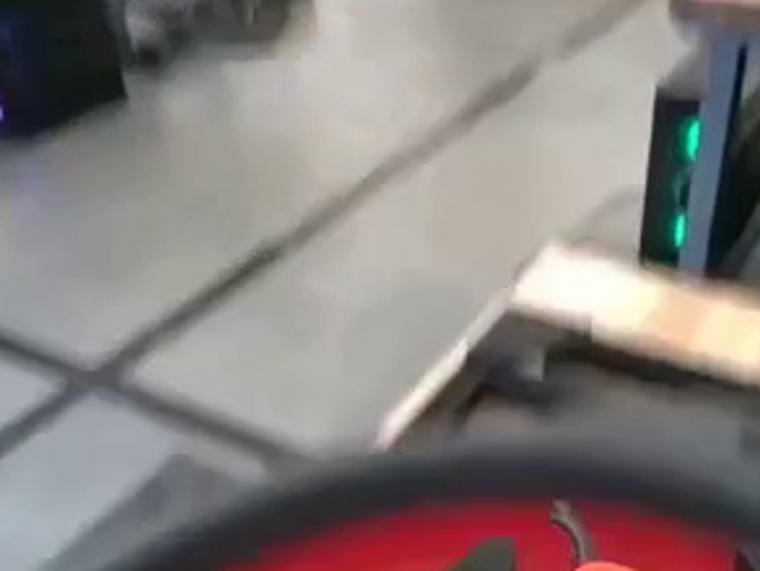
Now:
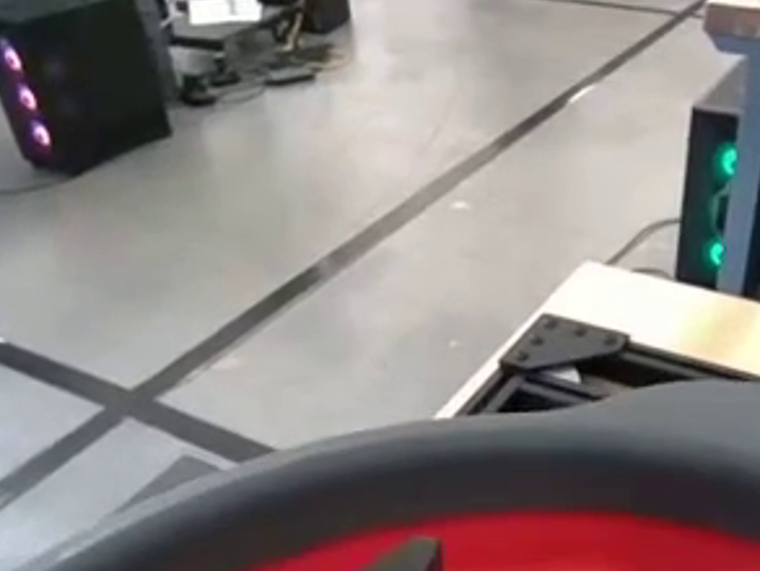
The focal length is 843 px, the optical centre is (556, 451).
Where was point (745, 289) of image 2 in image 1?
[708, 266]
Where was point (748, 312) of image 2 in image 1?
[700, 309]
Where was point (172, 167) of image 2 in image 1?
[130, 136]
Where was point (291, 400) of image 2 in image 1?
[257, 377]
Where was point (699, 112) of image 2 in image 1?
[662, 95]
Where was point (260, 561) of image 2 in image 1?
[275, 562]
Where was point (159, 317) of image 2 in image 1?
[120, 292]
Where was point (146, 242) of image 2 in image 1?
[105, 215]
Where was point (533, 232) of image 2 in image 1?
[498, 207]
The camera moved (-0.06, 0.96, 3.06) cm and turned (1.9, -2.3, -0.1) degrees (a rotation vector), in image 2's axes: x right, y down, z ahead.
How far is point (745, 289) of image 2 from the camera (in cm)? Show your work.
In image 1: (708, 266)
Lens distortion: small
Without the rotation = (708, 266) rotated by (-1.9, 2.3, 0.1) degrees = (742, 294)
Disparity in y = 294 − 289 = 5 px, too small to triangulate
Depth by eye ≈ 170.8 cm
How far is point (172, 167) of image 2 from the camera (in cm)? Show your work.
In image 1: (130, 136)
Lens distortion: small
Without the rotation = (130, 136) rotated by (-1.9, 2.3, 0.1) degrees = (177, 172)
Disparity in x = 177 − 172 = 5 px, too small to triangulate
Depth by eye ≈ 292.8 cm
